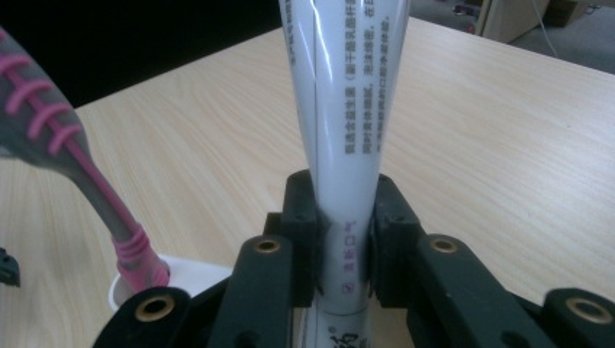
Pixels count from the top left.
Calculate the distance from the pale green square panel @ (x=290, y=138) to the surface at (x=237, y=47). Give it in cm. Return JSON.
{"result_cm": null}
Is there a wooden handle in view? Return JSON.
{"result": false}
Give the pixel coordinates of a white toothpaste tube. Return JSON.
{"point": [348, 109]}
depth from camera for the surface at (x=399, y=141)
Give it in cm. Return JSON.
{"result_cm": 28.9}
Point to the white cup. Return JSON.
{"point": [192, 273]}
